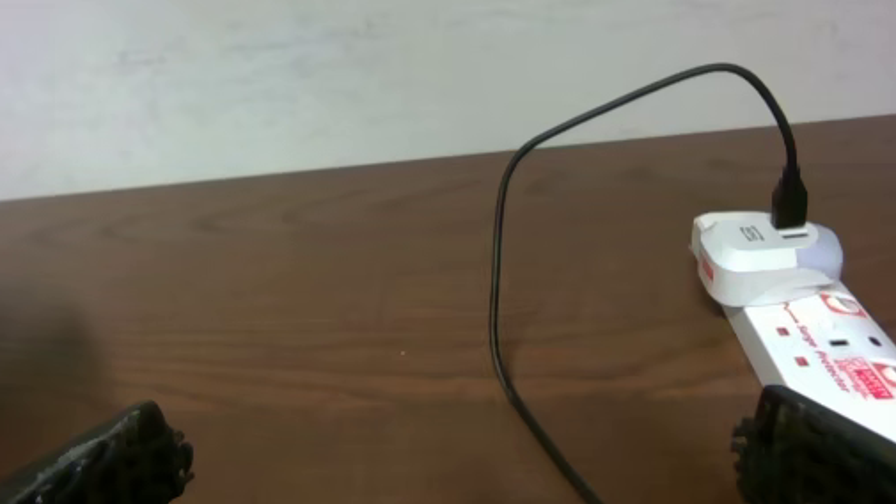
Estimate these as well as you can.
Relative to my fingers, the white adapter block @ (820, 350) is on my right.
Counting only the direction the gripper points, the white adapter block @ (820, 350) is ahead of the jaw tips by seventeen centimetres.
